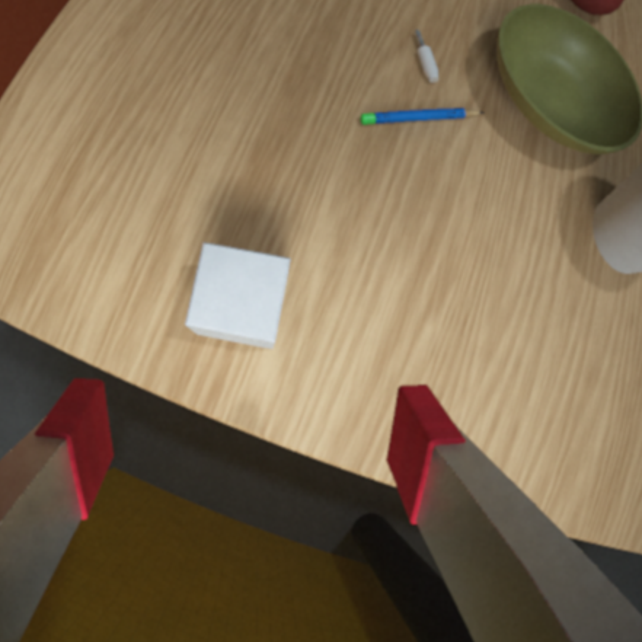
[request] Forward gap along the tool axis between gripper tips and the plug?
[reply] about 19.8 cm
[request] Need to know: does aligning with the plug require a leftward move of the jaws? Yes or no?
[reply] no
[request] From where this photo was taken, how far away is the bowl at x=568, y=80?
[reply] about 28.6 cm
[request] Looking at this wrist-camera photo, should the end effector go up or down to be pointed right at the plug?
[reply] up
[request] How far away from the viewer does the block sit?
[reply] about 21.4 cm
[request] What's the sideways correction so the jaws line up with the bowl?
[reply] right 23.2 cm
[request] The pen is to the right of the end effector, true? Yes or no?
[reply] yes
